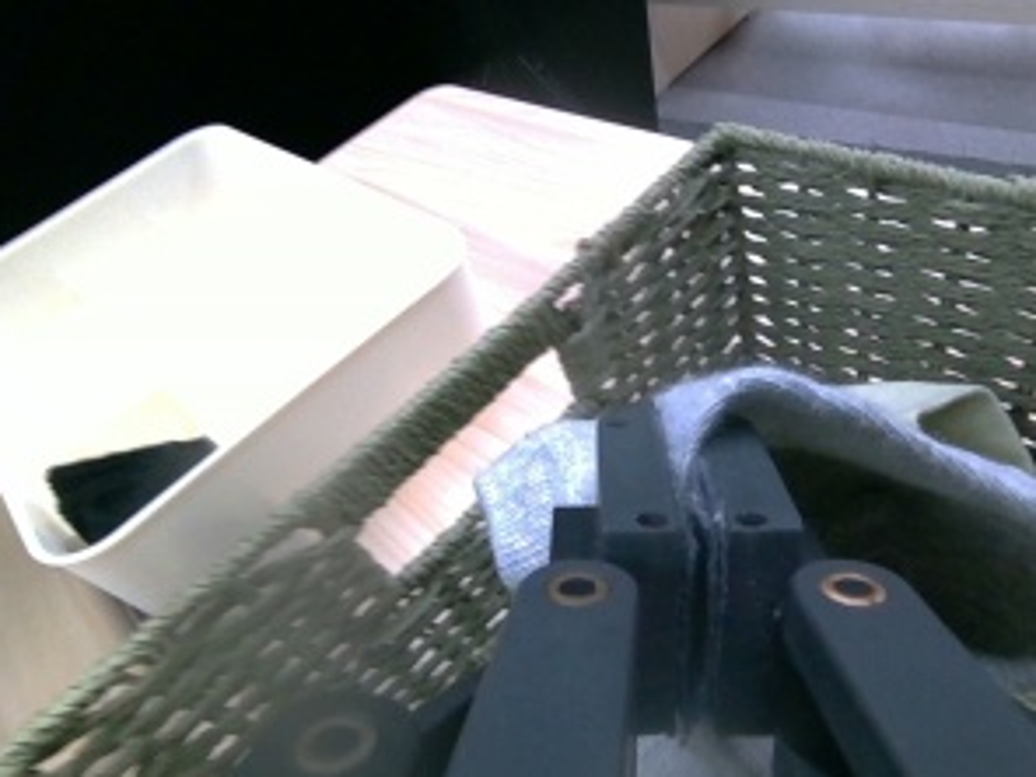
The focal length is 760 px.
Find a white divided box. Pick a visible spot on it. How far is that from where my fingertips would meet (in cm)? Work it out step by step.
Where the fingertips would meet: pixel (660, 475), depth ≈ 11.2 cm
White divided box: pixel (232, 306), depth ≈ 45.4 cm
Ahead = object depth − fingertip depth = 45.4 − 11.2 = 34.2 cm
Right of the fingertips ≈ -22.9 cm
Down from the fingertips ≈ -7.6 cm
Straight-line distance = √(ahead² + right² + down²) = √(34.2² + (-22.9)² + (-7.6)²) = 41.9 cm
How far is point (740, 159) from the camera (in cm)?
25.1
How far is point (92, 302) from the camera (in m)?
0.468
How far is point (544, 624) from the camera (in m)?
0.065
